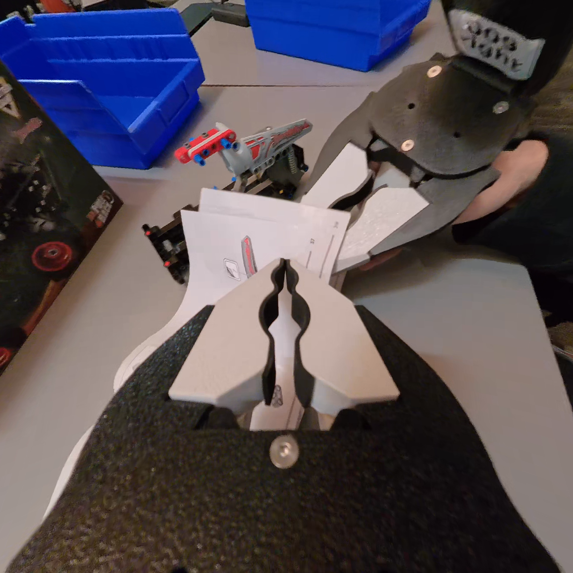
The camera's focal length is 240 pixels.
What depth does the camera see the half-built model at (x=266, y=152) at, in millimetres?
208 millimetres
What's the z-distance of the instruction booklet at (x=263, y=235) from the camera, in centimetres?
16.2 centimetres
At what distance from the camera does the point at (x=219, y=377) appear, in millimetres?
69 millimetres
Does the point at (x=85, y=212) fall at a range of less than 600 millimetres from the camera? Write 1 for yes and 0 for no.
1
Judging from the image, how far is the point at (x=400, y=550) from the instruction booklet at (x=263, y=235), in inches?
5.9 inches
